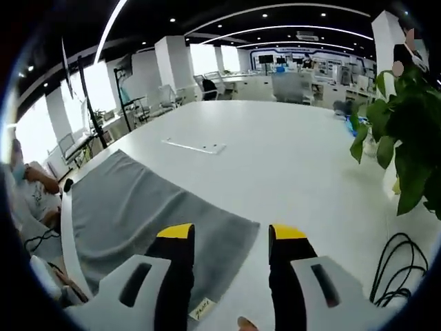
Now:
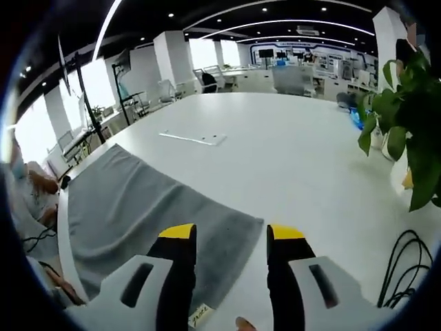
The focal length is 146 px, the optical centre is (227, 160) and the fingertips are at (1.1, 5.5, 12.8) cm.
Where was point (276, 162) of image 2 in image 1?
[272, 170]
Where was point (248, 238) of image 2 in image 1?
[246, 240]
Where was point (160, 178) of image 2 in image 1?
[164, 185]
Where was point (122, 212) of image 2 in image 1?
[128, 216]
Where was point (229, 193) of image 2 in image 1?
[228, 199]
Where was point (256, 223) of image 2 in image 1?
[253, 226]
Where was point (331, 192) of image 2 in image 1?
[323, 198]
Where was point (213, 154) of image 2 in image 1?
[214, 162]
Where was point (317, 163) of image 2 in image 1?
[311, 170]
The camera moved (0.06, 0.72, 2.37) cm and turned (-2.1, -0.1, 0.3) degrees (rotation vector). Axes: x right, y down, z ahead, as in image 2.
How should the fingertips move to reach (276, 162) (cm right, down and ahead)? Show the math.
In image 1: (272, 170)
Lens distortion: small
With the camera's turn undone = (272, 170) rotated by (2.1, 0.1, -0.3) degrees = (272, 164)
Disparity in x = 272 − 276 = -4 px, too small to triangulate
Depth ≈ 28.8 cm
Right of the camera ≈ 10.0 cm
Down from the camera ≈ 0.3 cm
Offset = (right, down, depth) − fingertips = (10.0, 0.3, 28.8) − (1.1, 5.5, 12.8) = (8.9, -5.2, 16.0) cm
If I closed now, would that point be between the fingertips? no
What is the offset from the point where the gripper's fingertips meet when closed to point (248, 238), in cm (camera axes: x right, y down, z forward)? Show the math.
In image 1: (246, 240)
Lens distortion: too large to triangulate
Depth ≈ 17.5 cm
Right of the camera ≈ 2.8 cm
Down from the camera ≈ 10.4 cm
Offset = (right, down, depth) − fingertips = (2.8, 10.4, 17.5) − (1.1, 5.5, 12.8) = (1.7, 4.9, 4.7) cm
If I closed now, would that point be between the fingertips? no
